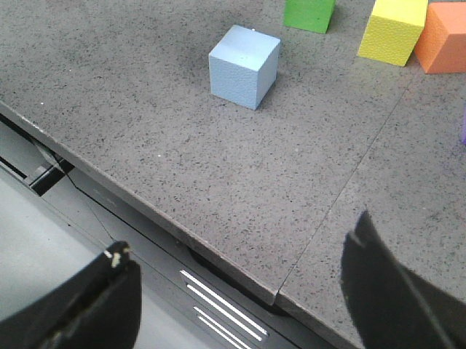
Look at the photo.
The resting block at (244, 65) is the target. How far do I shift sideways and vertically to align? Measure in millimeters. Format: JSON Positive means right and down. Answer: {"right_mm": 9, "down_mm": -38}
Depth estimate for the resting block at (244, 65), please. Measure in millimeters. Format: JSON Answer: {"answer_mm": 374}
